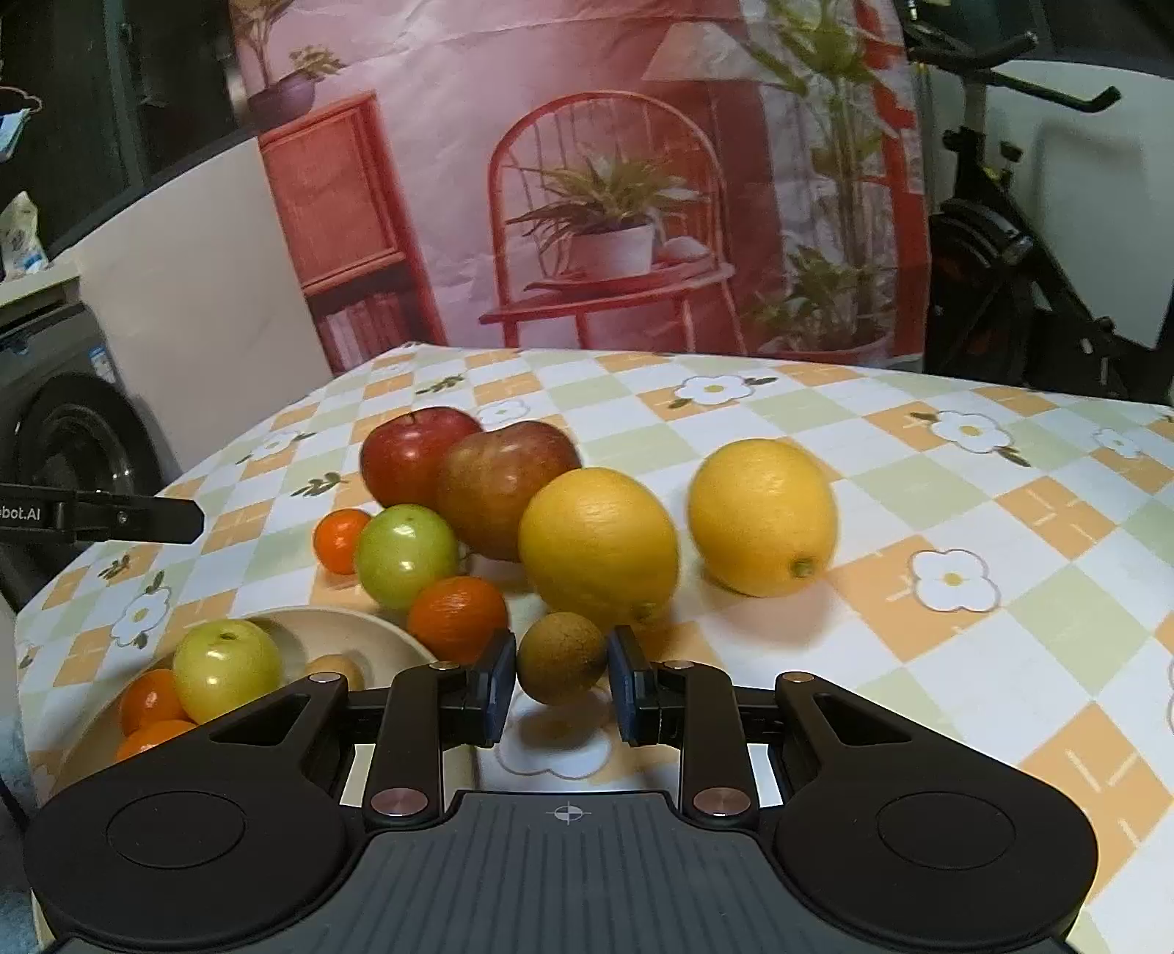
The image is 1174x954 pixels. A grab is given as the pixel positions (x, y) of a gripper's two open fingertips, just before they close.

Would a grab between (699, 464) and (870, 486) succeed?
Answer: No

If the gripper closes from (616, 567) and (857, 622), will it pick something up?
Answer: No

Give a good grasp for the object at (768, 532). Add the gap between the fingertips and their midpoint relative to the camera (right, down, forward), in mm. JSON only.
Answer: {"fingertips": [[661, 511], [876, 561]], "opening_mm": 87, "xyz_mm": [74, 8, 193]}

